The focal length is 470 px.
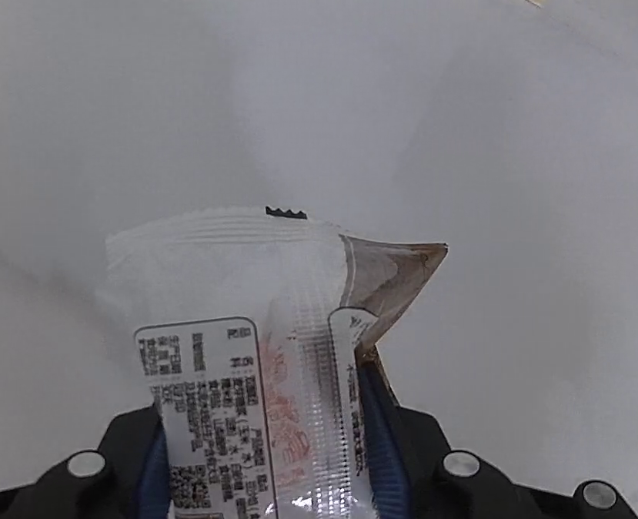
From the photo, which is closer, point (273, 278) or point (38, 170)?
point (273, 278)

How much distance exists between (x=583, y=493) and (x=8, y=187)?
10.28 inches

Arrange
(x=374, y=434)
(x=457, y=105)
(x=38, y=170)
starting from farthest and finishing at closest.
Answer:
(x=457, y=105), (x=38, y=170), (x=374, y=434)

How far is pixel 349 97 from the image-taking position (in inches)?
10.01

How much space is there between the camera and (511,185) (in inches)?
9.86

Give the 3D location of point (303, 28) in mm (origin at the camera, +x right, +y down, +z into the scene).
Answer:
(-7, -143, 270)

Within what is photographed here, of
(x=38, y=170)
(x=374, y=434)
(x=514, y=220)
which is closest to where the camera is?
(x=374, y=434)

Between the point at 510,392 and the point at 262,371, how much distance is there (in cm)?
16.3

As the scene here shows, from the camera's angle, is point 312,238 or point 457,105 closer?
point 312,238

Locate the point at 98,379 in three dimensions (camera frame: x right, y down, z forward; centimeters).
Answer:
(-9.3, 5.1, 18.2)

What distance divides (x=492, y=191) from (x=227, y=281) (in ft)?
0.644

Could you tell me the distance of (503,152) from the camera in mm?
258

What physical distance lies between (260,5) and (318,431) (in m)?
0.273

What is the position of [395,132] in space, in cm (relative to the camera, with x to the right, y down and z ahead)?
(4.2, -6.9, 25.0)

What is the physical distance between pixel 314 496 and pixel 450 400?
0.424 ft

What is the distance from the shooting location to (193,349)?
0.289ft

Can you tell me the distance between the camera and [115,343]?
0.619 feet

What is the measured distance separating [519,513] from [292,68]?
248 mm

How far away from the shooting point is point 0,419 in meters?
0.166

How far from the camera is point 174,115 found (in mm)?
233

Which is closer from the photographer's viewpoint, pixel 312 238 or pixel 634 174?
pixel 312 238

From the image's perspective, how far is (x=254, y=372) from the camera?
3.48 inches

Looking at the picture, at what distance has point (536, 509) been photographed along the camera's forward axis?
70 millimetres
